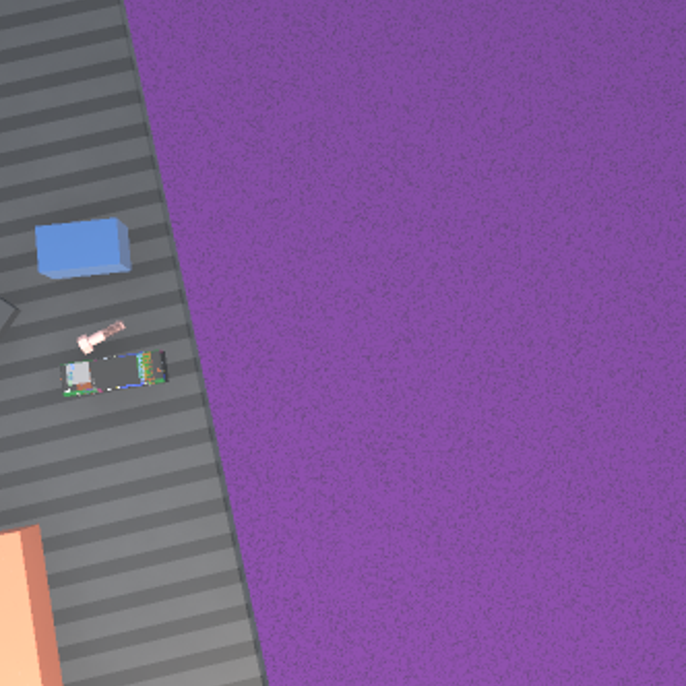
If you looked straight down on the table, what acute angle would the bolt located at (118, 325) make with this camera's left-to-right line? Roughly 28 deg
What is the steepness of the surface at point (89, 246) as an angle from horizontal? Roughly 0 deg
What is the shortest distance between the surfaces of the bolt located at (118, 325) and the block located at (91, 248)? Roughly 38 millimetres
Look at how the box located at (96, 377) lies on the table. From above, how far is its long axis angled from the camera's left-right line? Roughly 8 deg
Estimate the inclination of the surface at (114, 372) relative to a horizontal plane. Roughly 0 deg
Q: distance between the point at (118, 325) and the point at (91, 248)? Roughly 68 millimetres
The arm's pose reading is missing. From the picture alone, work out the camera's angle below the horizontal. Roughly 87 deg
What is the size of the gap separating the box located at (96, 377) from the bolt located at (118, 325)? Roughly 6 millimetres
